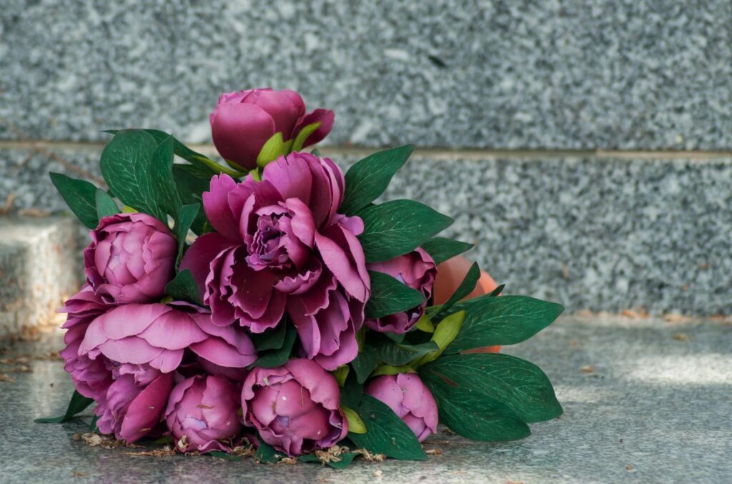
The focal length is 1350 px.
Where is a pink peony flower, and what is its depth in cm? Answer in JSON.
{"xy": [284, 257], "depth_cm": 83.2}
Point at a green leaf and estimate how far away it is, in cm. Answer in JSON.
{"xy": [499, 382], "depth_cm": 89.8}
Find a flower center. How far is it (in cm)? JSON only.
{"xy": [268, 244], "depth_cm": 83.3}
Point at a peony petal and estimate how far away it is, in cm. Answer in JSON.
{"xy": [344, 261], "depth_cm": 83.2}
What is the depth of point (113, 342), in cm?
84.8
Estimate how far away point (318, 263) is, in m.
0.840
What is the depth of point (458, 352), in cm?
91.7
